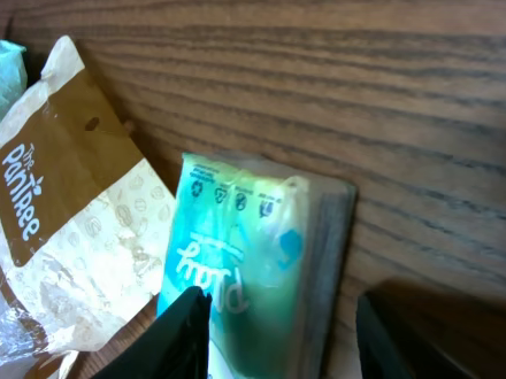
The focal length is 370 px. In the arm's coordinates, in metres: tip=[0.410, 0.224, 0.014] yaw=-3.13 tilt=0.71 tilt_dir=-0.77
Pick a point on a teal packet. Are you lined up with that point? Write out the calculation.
Teal packet: at (262, 217)
Where the gripper would land if lowered vertically: (292, 306)
Error right in the image ~ -0.006 m
Error up in the image ~ 0.023 m
Image right, in the arm's axes = (cos(yaw), sin(yaw)) = (cos(-3.13), sin(-3.13)) = (-1.000, -0.012)
Image up, in the arm's axes = (-sin(yaw), cos(yaw)) = (0.012, -1.000)
Move = error right * image right + error up * image up = -0.006 * (-1.000, -0.012) + 0.023 * (0.012, -1.000) = (0.006, -0.023) m
Goal = tip + move = (0.410, 0.224) + (0.006, -0.023) = (0.416, 0.201) m
Length of the move = sqrt(0.006**2 + (-0.023)**2) = 0.024 m
Lined up (within 0.02 m)? 0.024 >= 0.02, so no
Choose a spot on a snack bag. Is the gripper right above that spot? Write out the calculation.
Snack bag: at (70, 202)
Where the gripper would land if lowered vertically: (292, 306)
Error right in the image ~ -0.102 m
Error up in the image ~ 0.024 m
Image right, in the arm's axes = (cos(yaw), sin(yaw)) = (cos(-3.13), sin(-3.13)) = (-1.000, -0.012)
Image up, in the arm's axes = (-sin(yaw), cos(yaw)) = (0.012, -1.000)
Move = error right * image right + error up * image up = -0.102 * (-1.000, -0.012) + 0.024 * (0.012, -1.000) = (0.102, -0.023) m
Goal = tip + move = (0.410, 0.224) + (0.102, -0.023) = (0.512, 0.201) m
Length of the move = sqrt(0.102**2 + (-0.023)**2) = 0.105 m
Lined up (within 0.02 m)? 0.105 >= 0.02, so no
